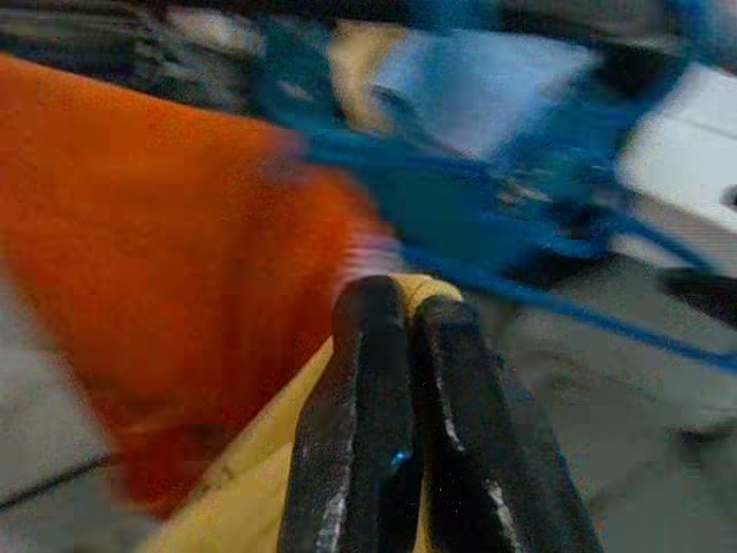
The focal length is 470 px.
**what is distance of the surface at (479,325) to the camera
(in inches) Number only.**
3.0

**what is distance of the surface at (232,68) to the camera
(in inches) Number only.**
33.8

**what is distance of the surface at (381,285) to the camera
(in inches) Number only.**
3.6

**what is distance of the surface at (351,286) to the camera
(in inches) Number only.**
3.7

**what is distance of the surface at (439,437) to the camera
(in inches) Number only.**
2.4

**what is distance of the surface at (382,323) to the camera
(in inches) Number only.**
3.0

